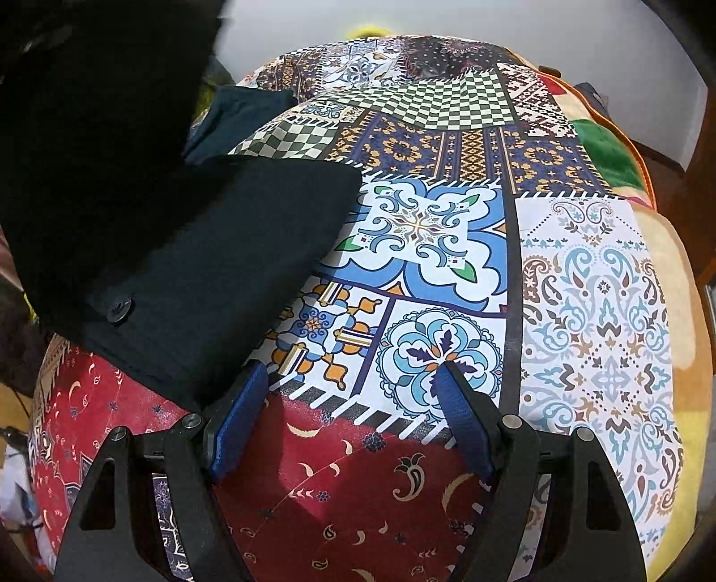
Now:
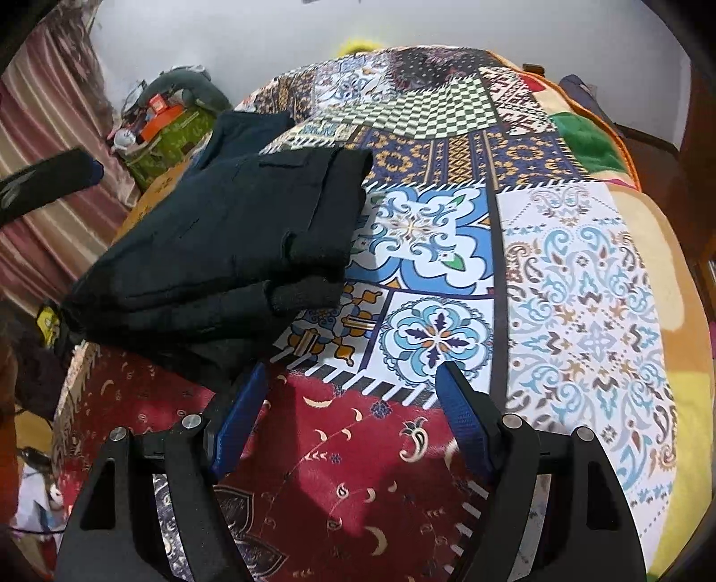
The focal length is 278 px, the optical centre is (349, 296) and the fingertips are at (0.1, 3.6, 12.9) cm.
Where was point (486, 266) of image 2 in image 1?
[499, 279]
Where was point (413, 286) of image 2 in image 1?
[417, 294]
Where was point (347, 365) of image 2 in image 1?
[338, 388]
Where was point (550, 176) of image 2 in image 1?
[571, 185]
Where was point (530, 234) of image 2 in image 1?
[551, 248]
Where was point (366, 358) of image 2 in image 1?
[360, 381]
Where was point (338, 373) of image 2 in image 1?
[327, 398]
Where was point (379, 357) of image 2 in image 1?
[375, 381]
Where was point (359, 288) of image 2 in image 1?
[356, 294]
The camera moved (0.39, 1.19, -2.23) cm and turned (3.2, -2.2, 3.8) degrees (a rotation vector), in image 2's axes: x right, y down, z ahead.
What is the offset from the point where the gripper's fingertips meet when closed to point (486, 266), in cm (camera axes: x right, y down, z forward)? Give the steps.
In image 1: (499, 279)
Lens distortion: too large to triangulate
Depth ≈ 16.2 cm
Right of the camera ≈ 8.8 cm
Down from the camera ≈ -2.0 cm
From the fingertips = (right, down, depth) - fingertips = (8.8, -2.0, 16.2) - (0.1, 3.6, 12.9) = (8.7, -5.6, 3.3) cm
Between the fingers? no
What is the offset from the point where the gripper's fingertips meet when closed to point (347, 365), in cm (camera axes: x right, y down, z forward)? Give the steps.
In image 1: (338, 388)
Lens distortion: small
With the camera's turn undone = (338, 388) rotated by (-3.2, 2.2, -3.8) degrees = (355, 406)
Shift in y = 406 - 365 = 41 px
Pixels from centre = 406 - 296 = 110 px
Depth = (focal length · move down - pixels from centre · move ahead) / shift = (278 · 1.19 - 110 · (-2.23)) / 41 = (330.82 - (-245.3)) / 41 = 576.12 / 41 = 14.1 cm
Right of the camera = (x - centre x) · depth / focal length = (347 - 349) · 14.1 / 278 = -0.1 cm
Down from the camera = (y - centre y) · depth / focal length = (365 - 296) · 14.1 / 278 = 3.5 cm
From the fingertips = (right, down, depth) - fingertips = (-0.1, 3.5, 14.1) - (0.1, 3.6, 12.9) = (-0.2, -0.1, 1.2) cm
Between the fingers? maybe
